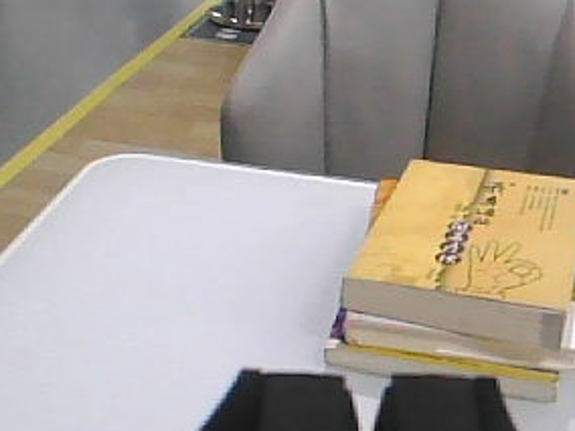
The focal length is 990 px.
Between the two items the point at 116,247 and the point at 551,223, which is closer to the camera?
the point at 551,223

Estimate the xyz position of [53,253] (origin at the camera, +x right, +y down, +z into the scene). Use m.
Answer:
(-0.178, 0.029, 0.776)

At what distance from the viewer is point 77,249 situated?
0.785 m

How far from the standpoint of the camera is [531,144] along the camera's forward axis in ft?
3.745

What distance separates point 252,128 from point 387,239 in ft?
1.374

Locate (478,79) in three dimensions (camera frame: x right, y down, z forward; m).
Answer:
(0.224, -0.159, 1.153)

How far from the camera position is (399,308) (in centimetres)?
63.7

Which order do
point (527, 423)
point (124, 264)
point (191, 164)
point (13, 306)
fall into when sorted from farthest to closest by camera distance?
point (191, 164) > point (124, 264) > point (13, 306) > point (527, 423)

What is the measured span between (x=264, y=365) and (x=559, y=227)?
0.768ft

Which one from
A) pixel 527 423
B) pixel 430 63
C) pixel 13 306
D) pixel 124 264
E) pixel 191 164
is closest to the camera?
pixel 527 423

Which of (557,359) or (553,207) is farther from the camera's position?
(553,207)

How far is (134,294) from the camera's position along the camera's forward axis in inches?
28.73

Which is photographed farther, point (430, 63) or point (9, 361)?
point (430, 63)

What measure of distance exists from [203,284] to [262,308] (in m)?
0.053

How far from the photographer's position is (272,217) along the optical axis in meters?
0.850

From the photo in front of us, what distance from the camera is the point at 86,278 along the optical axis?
2.448 ft

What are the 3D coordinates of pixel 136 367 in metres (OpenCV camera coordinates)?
(-0.097, 0.098, 0.651)

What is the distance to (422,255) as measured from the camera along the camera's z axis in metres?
0.668

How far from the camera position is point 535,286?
2.066 ft

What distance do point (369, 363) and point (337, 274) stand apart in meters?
0.132

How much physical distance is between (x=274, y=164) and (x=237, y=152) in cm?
4.6

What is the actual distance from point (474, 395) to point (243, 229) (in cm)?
72.0

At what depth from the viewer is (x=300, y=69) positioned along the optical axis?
1.115 m
